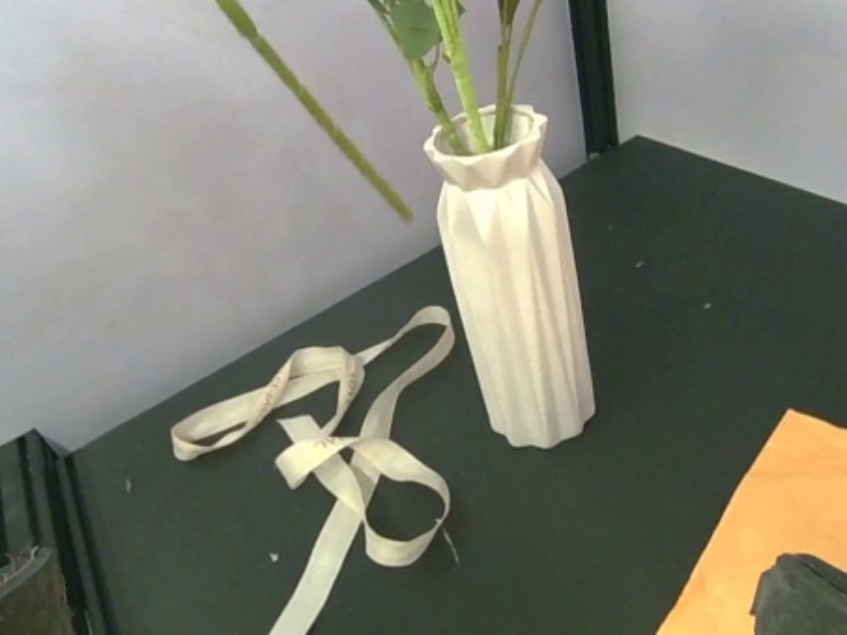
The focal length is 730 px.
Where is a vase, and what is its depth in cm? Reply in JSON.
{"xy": [503, 217], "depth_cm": 42.3}
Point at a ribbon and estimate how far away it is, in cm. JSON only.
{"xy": [316, 366], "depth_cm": 67.8}
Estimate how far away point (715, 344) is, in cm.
57.5
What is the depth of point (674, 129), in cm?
80.8
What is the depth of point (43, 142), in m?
0.622
